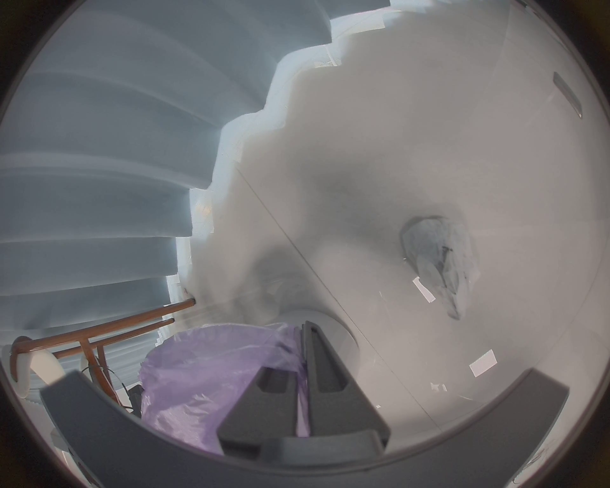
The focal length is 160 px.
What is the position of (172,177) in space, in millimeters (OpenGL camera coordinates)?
(-269, 139, -266)

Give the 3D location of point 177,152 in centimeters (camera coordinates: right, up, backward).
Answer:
(-24.3, 17.8, -24.0)

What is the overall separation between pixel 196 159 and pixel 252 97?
0.170 metres

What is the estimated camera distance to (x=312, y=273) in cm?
26.8

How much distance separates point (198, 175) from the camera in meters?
0.305

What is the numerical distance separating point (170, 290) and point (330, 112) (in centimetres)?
79.9

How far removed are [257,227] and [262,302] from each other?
6.04 inches

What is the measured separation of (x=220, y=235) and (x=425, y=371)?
49.2cm

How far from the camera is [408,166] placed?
0.593 ft

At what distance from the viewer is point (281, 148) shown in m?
0.277

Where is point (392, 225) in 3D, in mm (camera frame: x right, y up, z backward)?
(117, 25, -200)

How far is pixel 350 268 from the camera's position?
23.6 centimetres

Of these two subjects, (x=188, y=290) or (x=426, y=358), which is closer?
(x=426, y=358)

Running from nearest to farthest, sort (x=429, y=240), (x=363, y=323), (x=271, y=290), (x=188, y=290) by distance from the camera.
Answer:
1. (x=429, y=240)
2. (x=363, y=323)
3. (x=271, y=290)
4. (x=188, y=290)

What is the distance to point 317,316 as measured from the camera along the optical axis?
25.7 centimetres

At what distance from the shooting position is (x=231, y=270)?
366 mm

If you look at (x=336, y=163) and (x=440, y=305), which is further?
(x=336, y=163)

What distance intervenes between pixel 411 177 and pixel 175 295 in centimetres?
83.8

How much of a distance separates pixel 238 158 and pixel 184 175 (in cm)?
12.6

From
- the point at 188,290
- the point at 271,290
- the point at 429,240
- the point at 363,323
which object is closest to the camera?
the point at 429,240

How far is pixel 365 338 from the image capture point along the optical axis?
8.95 inches

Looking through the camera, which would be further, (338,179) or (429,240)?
(338,179)

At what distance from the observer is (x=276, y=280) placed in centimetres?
30.3
